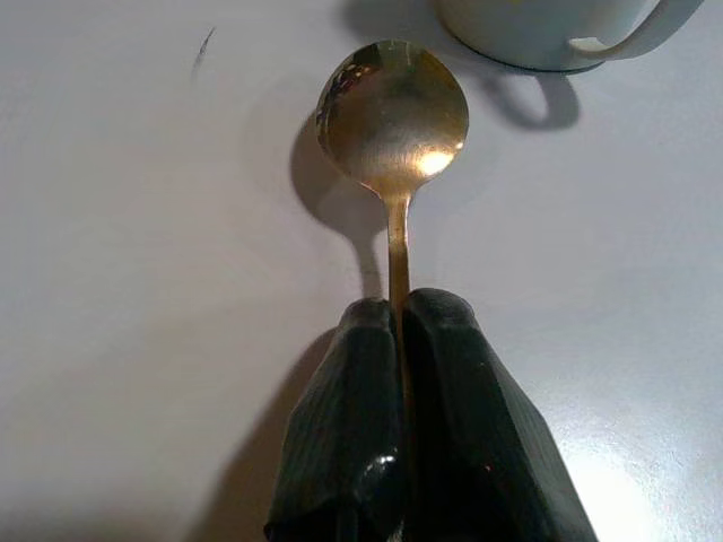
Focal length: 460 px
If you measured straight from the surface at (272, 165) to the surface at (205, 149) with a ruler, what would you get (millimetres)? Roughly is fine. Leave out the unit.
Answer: 23
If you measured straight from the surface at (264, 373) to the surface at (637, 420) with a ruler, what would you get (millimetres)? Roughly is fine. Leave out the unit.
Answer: 88
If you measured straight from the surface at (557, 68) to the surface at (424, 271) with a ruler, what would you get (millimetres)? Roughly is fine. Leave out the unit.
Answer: 110
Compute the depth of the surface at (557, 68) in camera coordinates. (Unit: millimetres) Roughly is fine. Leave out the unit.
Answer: 176
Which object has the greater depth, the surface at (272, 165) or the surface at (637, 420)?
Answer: surface at (272, 165)
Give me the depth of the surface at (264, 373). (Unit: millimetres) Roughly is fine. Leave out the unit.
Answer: 106
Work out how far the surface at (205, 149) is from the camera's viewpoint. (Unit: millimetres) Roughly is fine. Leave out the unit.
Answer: 145
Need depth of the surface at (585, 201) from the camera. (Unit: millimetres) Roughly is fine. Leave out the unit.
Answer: 144
